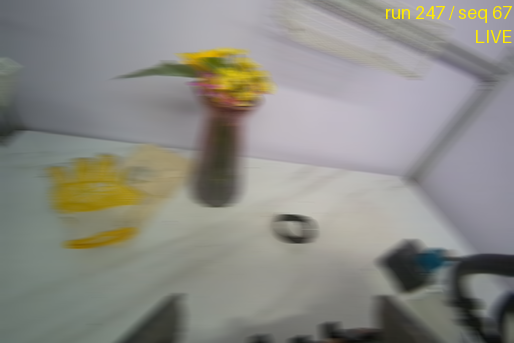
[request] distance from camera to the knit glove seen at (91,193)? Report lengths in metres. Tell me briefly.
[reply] Approximately 0.351 m.
